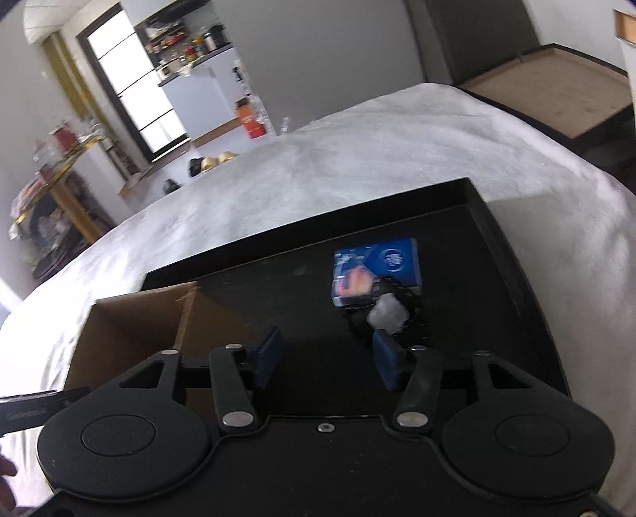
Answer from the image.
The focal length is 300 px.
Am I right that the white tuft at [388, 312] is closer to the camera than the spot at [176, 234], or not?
Yep.
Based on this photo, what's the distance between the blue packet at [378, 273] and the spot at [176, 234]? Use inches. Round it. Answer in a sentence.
Measured in 3D, the distance from the blue packet at [378, 273] to the spot at [176, 234] is 16 inches.
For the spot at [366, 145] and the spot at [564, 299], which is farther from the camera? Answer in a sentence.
Between the spot at [366, 145] and the spot at [564, 299], the more distant from the lens is the spot at [366, 145].
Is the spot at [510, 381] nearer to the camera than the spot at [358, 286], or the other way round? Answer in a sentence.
Between the spot at [358, 286] and the spot at [510, 381], the lens is nearest to the spot at [510, 381].
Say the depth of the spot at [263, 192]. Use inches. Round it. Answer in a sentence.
The photo places the spot at [263, 192] at a depth of 18 inches.
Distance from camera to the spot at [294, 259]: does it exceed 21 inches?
Nope.
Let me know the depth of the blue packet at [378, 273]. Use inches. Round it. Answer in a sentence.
In camera coordinates, the blue packet at [378, 273] has a depth of 9 inches.
